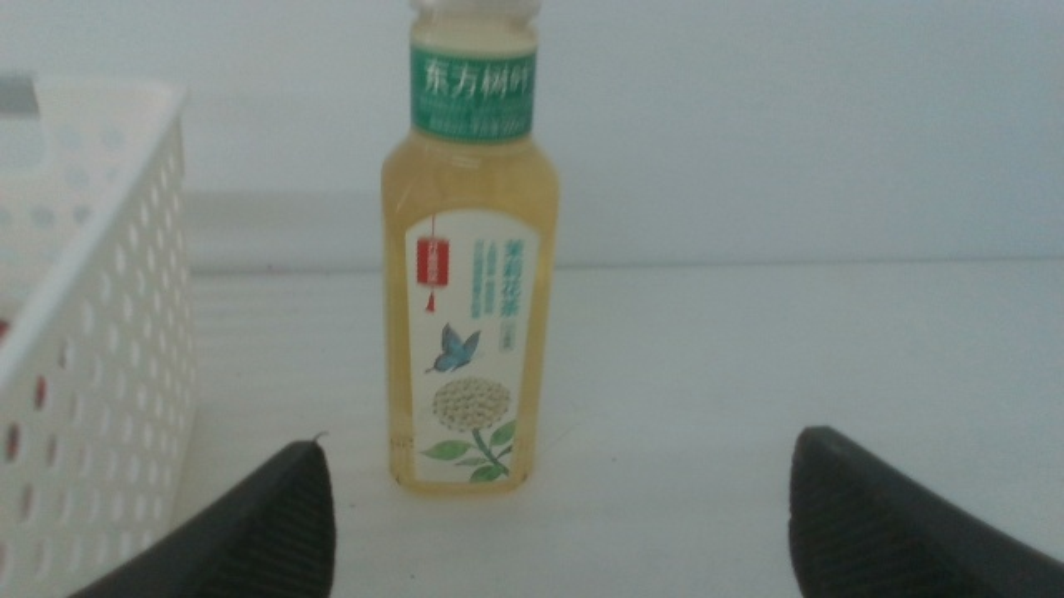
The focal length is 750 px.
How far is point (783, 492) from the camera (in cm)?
33.0
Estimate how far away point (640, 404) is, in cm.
37.5
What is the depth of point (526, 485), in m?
0.322
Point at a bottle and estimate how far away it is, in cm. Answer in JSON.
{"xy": [467, 173], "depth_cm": 23.5}
